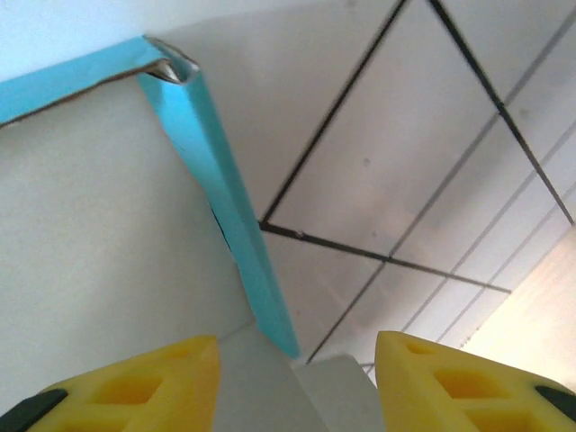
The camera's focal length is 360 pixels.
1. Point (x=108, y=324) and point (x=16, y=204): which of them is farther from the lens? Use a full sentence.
Comparing point (x=108, y=324) with point (x=16, y=204), the object at greater depth is point (x=108, y=324).
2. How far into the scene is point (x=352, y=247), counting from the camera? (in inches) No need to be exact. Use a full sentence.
The camera is separated from point (x=352, y=247) by 7 in.
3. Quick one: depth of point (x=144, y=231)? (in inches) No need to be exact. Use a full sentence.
From the viewpoint of this photo, point (x=144, y=231) is 4 in away.
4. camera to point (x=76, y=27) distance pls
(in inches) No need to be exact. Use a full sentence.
The estimated depth of point (x=76, y=27) from the camera is 3 in.
